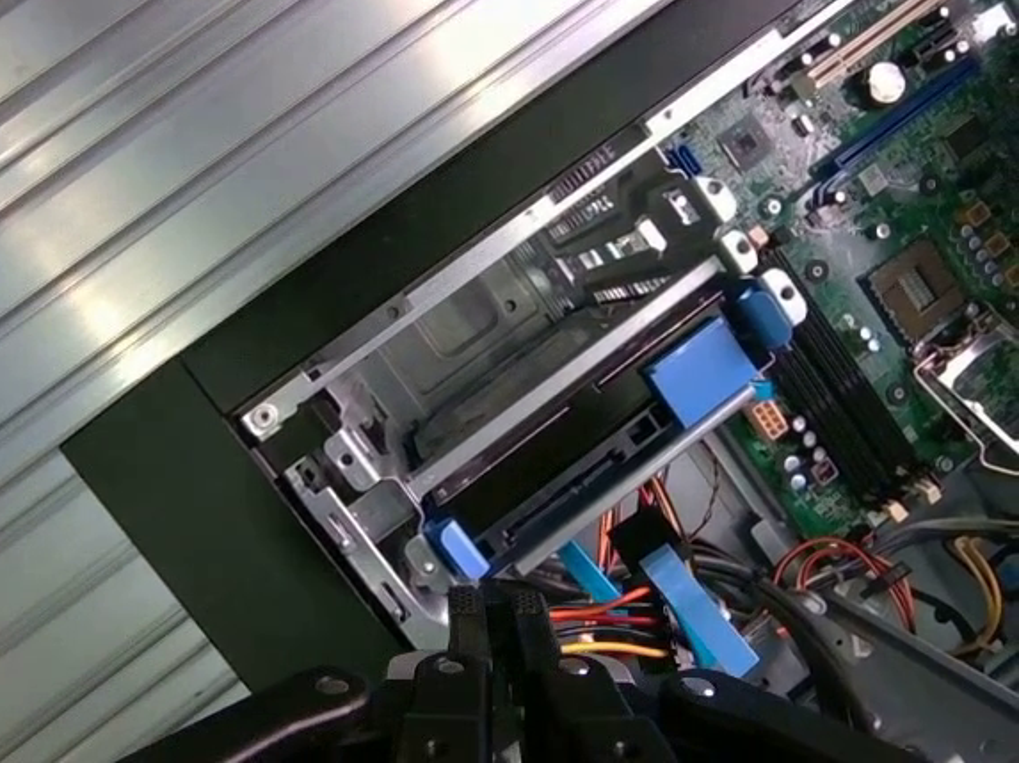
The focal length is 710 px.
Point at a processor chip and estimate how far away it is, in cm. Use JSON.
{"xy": [914, 287], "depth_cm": 35.1}
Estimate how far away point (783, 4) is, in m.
0.180
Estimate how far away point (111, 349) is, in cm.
33.4
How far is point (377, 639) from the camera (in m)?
0.172
